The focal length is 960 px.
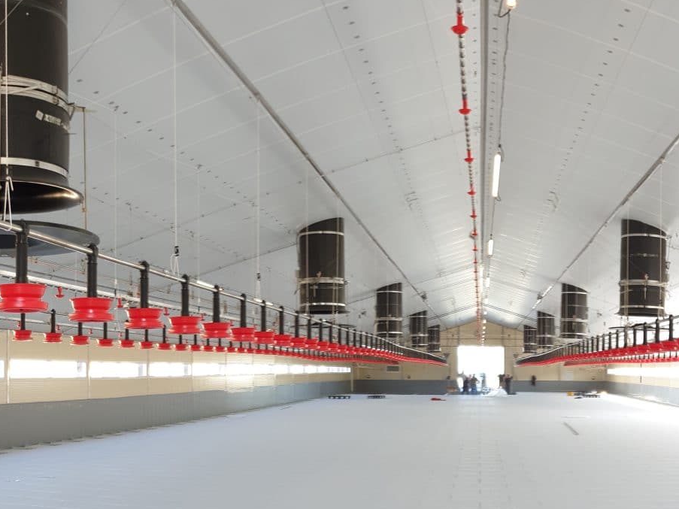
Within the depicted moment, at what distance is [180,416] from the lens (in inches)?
1233

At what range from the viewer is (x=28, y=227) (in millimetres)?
9105

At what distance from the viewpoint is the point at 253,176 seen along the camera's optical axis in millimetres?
19843

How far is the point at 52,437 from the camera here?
2297cm

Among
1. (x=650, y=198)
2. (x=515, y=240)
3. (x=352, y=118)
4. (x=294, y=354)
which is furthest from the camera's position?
(x=515, y=240)

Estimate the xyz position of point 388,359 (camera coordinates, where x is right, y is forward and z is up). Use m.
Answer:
(2.29, 44.50, -4.83)

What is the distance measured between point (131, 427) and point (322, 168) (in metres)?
10.2

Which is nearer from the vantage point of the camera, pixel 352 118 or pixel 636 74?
pixel 636 74

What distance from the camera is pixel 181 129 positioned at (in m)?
15.9

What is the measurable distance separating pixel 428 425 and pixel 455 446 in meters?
7.93

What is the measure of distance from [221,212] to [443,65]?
22.0ft

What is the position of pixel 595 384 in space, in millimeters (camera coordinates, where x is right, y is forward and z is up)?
(20760, 76717, -10635)

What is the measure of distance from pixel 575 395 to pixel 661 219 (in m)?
40.9

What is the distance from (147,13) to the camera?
12043 millimetres

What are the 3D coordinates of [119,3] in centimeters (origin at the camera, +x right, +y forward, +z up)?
(-252, 1158, 292)

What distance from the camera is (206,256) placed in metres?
24.7

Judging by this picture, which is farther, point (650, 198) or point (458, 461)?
point (650, 198)

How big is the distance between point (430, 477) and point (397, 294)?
31.3m

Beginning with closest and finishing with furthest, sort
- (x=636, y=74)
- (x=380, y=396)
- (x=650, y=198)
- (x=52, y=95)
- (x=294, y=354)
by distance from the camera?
(x=52, y=95) < (x=636, y=74) < (x=650, y=198) < (x=294, y=354) < (x=380, y=396)

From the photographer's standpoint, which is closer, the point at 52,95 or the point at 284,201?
the point at 52,95

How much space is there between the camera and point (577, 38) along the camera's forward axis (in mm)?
14567

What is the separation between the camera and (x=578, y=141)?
19.8 meters

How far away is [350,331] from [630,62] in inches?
913
